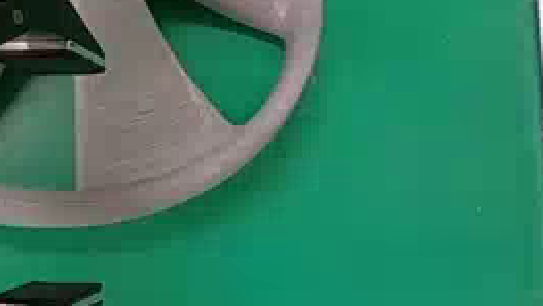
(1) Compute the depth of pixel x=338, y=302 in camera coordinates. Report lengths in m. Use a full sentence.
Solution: Seen from the camera, pixel x=338, y=302 lies at a depth of 0.314 m.
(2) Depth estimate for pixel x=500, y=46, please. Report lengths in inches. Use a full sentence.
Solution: Pixel x=500, y=46 appears at a camera distance of 17.5 in.
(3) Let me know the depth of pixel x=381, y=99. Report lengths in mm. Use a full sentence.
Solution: The camera sees pixel x=381, y=99 at a depth of 371 mm.
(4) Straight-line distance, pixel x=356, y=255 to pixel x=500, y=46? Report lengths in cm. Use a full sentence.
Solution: The direct distance between pixel x=356, y=255 and pixel x=500, y=46 works out to 27.7 cm.
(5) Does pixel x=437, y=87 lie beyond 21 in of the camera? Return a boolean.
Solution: false
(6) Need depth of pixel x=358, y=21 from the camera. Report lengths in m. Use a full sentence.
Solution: The distance between the lens and pixel x=358, y=21 is 0.380 m.
